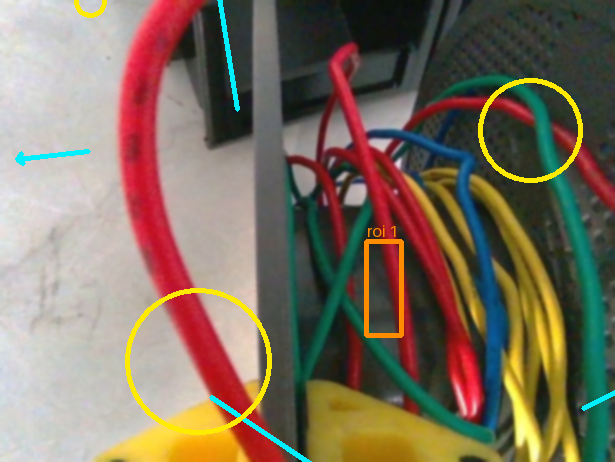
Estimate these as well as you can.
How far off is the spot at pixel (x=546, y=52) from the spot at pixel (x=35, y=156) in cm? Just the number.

20.5

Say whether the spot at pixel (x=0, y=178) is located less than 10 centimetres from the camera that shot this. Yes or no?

no

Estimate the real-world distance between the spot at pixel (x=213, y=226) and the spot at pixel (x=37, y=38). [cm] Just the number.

12.0

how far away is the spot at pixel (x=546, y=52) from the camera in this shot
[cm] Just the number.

11.9

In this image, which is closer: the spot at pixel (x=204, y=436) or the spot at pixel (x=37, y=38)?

spot at pixel (x=204, y=436)

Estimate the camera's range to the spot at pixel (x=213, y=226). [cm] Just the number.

23.6

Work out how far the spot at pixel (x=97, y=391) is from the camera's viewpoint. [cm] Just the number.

20.9

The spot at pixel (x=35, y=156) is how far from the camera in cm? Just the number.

20.8

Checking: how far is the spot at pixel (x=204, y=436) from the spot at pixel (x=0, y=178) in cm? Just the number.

18.6

